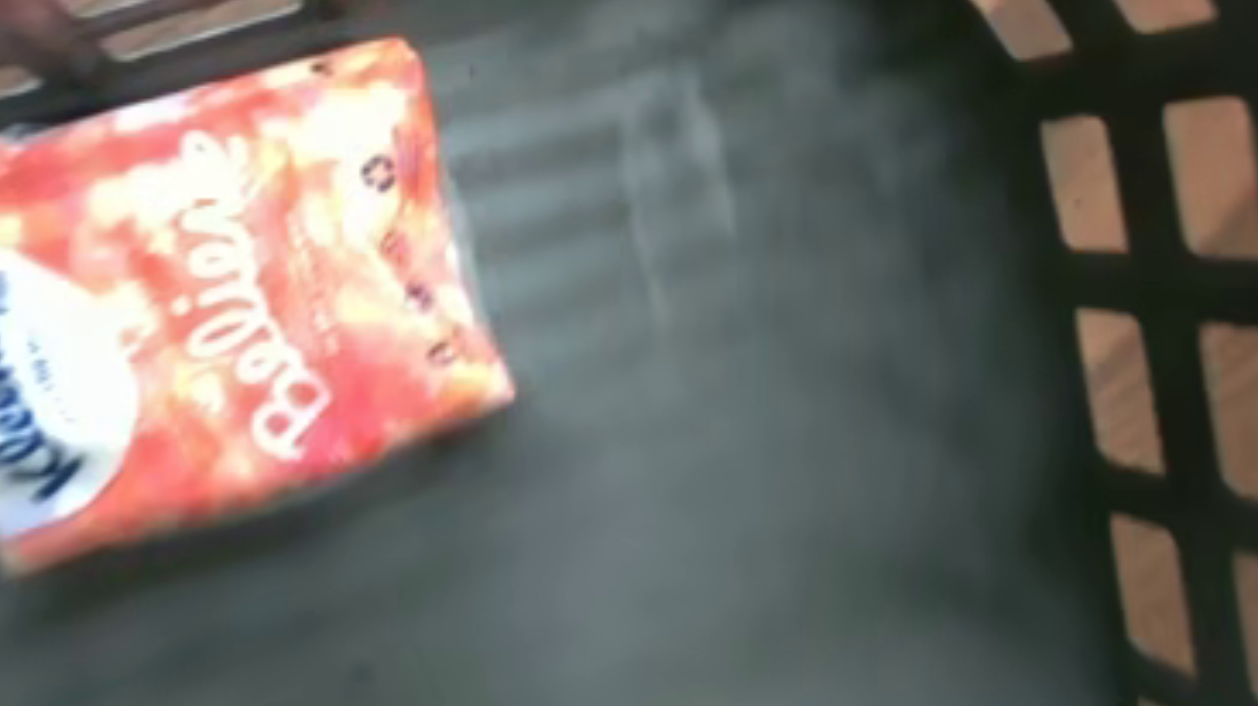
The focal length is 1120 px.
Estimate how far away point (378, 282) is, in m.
0.148
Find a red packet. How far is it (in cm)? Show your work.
Pixel: (169, 272)
Edges: (127, 107), (243, 509)
Size in pixels = sqrt((243 - 127)^2 + (509 - 107)^2) = 418 px
Real size ≈ 5.4 cm
Depth = focal length * real size / size in pixels = 1120 * 5.4 / 418 = 14.5 cm
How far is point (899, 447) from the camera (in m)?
0.197
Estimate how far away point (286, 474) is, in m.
0.150
